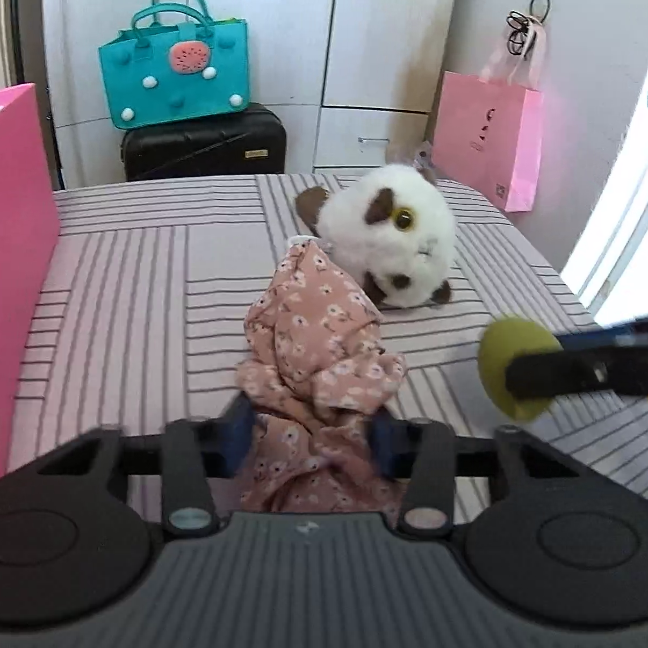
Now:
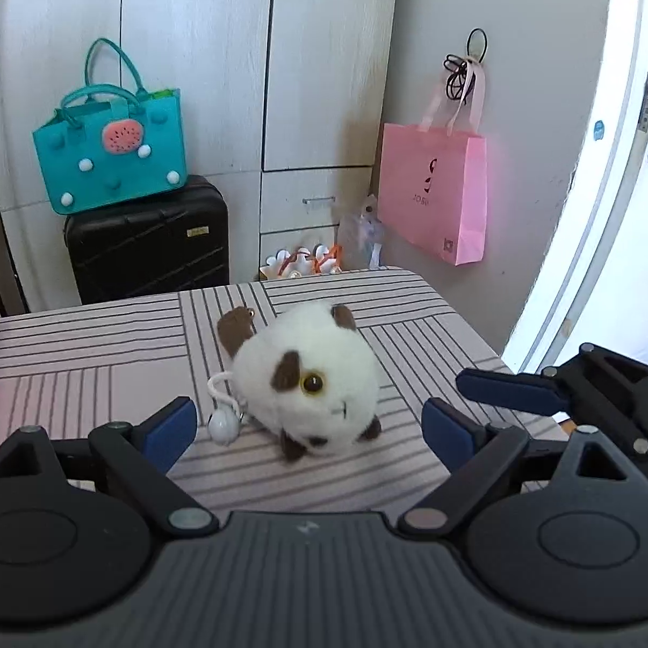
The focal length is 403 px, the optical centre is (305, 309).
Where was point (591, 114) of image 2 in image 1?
[645, 81]
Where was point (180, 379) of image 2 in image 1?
[258, 240]
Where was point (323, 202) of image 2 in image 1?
[378, 143]
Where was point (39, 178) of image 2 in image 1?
[98, 97]
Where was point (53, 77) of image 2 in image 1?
[118, 1]
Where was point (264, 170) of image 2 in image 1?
[323, 105]
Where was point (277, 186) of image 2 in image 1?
[335, 122]
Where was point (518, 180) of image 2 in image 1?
[571, 136]
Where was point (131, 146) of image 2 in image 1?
[197, 67]
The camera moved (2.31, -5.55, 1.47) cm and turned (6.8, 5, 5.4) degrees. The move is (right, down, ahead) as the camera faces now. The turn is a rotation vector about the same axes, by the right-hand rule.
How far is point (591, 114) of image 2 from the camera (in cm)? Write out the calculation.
In image 1: (645, 81)
Lens distortion: too large to triangulate
Depth by eye ≈ 46.0 cm
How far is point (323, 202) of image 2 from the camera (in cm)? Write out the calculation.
In image 1: (378, 143)
Lens distortion: too large to triangulate
Depth by eye ≈ 115.3 cm
